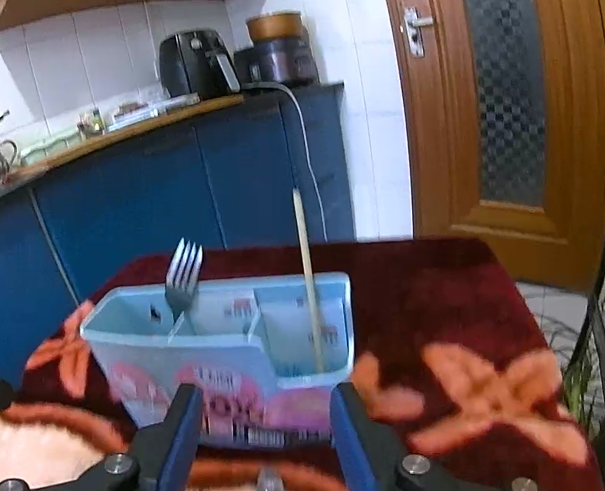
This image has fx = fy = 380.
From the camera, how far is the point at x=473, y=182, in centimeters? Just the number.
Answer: 129.7
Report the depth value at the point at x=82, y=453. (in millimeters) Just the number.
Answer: 244
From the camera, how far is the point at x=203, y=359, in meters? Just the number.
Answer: 0.215
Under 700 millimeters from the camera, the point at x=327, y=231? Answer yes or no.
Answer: no
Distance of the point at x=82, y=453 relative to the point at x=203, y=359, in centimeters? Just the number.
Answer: 16.5
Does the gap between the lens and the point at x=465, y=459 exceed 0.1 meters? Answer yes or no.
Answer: yes
